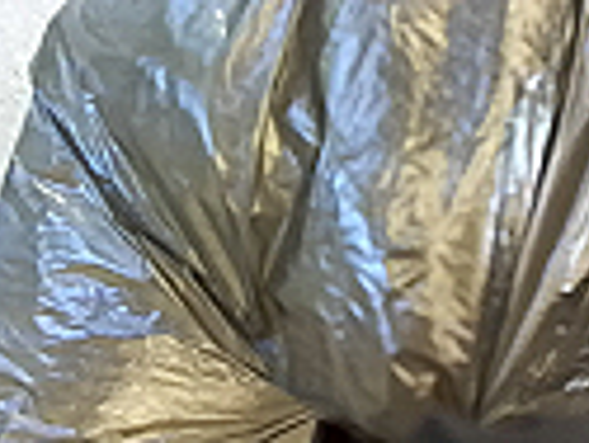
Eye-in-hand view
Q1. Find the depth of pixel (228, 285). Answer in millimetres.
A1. 138 millimetres

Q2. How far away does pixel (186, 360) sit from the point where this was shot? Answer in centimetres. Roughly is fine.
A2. 14 centimetres

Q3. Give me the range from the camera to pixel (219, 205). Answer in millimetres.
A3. 136 millimetres

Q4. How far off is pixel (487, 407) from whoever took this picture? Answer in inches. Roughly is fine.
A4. 5 inches

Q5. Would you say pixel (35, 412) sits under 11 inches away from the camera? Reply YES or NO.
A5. YES

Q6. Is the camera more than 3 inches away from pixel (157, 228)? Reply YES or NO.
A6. YES

